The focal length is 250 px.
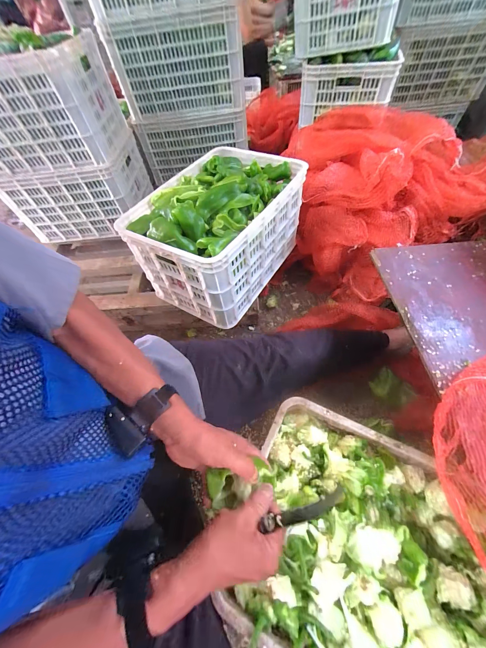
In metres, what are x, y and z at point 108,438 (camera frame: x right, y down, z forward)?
(-0.183, 0.156, 0.336)

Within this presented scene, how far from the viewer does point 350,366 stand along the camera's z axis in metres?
0.810

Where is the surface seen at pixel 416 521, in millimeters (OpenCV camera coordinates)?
(316, 360, 450)

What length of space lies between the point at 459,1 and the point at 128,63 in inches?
51.37

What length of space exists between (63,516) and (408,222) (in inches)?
39.95

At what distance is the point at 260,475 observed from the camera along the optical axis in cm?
36.9

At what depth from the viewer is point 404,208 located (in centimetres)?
78.9

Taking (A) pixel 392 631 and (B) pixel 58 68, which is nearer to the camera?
(A) pixel 392 631

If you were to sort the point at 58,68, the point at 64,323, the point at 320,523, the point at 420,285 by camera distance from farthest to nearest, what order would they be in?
the point at 58,68 > the point at 420,285 > the point at 320,523 > the point at 64,323

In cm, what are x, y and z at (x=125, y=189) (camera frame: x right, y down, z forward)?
(-47.2, -53.9, 99.1)

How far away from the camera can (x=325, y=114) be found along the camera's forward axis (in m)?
0.978

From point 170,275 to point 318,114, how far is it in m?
0.974

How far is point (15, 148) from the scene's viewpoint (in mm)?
841

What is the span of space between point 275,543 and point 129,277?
3.404 ft

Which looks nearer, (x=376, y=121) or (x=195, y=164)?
(x=195, y=164)

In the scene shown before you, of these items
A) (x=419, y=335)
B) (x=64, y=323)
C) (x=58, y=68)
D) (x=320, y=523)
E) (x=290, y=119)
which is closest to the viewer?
(x=64, y=323)

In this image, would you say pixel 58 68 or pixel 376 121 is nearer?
pixel 58 68

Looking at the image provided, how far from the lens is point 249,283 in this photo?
2.511 feet

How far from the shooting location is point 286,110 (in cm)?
150.3

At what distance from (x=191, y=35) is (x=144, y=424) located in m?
1.325

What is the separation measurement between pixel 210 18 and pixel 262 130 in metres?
0.924

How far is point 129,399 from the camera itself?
1.160ft

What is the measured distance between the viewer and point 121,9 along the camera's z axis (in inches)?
34.50
